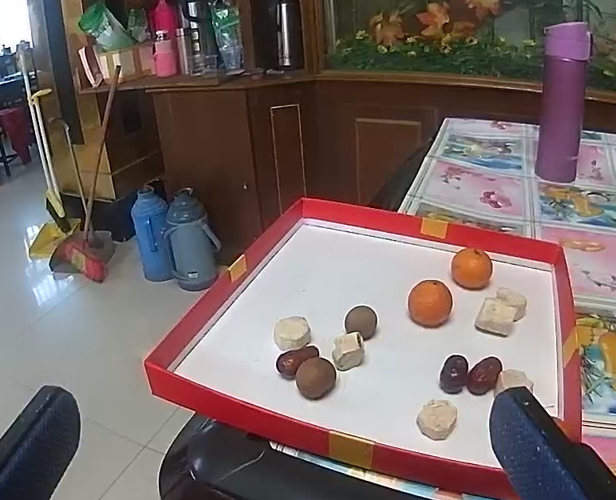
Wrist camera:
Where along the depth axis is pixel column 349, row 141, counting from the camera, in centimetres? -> Roughly 170.3 centimetres from the viewpoint.
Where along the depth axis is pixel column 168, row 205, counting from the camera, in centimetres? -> Roughly 179.9 centimetres from the viewpoint.
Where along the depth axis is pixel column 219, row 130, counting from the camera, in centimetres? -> Roughly 169.9 centimetres from the viewpoint.
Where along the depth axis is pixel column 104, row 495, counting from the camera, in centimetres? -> Roughly 105.8 centimetres from the viewpoint.
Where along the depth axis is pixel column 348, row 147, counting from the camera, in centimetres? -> Roughly 171.4 centimetres from the viewpoint.
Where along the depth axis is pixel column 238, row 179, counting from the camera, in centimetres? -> Roughly 177.0 centimetres from the viewpoint.
